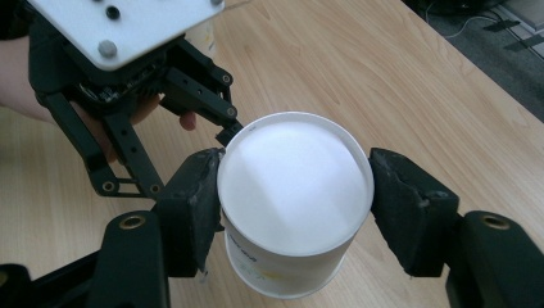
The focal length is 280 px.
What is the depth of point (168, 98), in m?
0.188
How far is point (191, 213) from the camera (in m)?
0.069
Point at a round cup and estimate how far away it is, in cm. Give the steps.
Position in the image: (295, 182)
Endpoints: (219, 168), (353, 236)
Apparent span = √((353 − 219)² + (236 − 168)²) = 150 px
Real span ≈ 4.7 cm
Distance = focal length × real span ÷ apparent span = 280 × 4.7 ÷ 150 = 8.8 cm
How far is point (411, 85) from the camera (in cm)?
34.1
